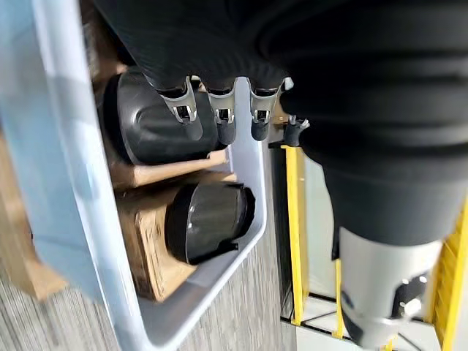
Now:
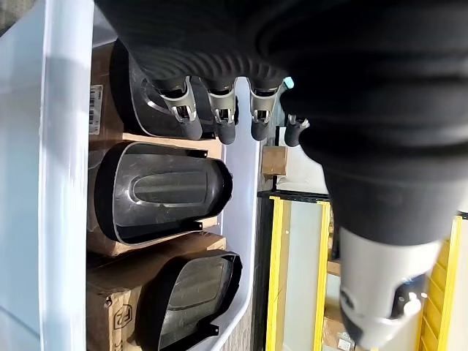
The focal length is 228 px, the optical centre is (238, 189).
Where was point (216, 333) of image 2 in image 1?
[236, 248]
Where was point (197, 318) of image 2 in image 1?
[218, 239]
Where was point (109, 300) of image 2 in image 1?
[138, 218]
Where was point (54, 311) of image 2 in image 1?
[91, 209]
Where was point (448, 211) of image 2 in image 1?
on the gripper
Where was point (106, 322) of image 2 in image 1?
[139, 237]
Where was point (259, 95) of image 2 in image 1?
on the gripper
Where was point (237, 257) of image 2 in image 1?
[249, 189]
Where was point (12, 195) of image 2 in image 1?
[34, 133]
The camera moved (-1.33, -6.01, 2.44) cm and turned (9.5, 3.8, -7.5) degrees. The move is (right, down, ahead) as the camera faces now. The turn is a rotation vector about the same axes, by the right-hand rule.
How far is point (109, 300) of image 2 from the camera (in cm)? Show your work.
Match in image 1: (138, 218)
Lens distortion: small
Corrected for the turn = (138, 218) rotated by (-9.5, -3.8, 7.5) degrees = (110, 244)
Shift in y = 244 - 300 = -56 px
Pixels from centre = 244 - 189 = 55 px
Depth = (focal length · move down - pixels from centre · move ahead) / shift = (228 · (-6.01) - 55 · 2.44) / (-56) = (-1370.28 - 134.2) / (-56) = -1504.48 / (-56) = 26.9 cm
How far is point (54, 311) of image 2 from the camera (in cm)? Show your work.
Match in image 1: (91, 209)
Lens distortion: small
Corrected for the turn = (91, 209) rotated by (-9.5, -3.8, 7.5) degrees = (61, 228)
Shift in y = 228 - 311 = -83 px
Pixels from centre = 228 - 189 = 39 px
Depth = (focal length · move down - pixels from centre · move ahead) / shift = (228 · (-6.01) - 39 · 2.44) / (-83) = (-1370.28 - 95.16) / (-83) = -1465.44 / (-83) = 17.7 cm
